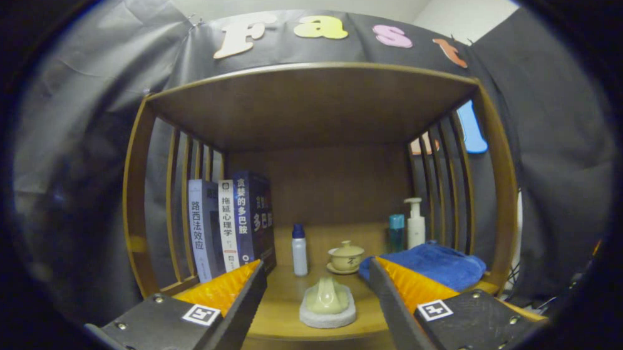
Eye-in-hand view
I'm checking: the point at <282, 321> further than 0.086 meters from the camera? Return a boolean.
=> True
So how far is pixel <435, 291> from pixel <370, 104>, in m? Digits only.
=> 0.349
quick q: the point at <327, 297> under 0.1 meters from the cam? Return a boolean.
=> False
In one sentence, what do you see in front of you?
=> Between my two gripper fingers is a wooden shelf with slatted sides, holding upright books, bottles, a small lidded bowl, a pale green item on a grey base and a blue cloth, with dark sheeting around it and colourful letters above.
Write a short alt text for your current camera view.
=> A robot gripper facing a wooden shelf of books, bottles and a blue cloth.
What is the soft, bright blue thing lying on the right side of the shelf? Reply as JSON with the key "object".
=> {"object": "folded cloth or towel"}
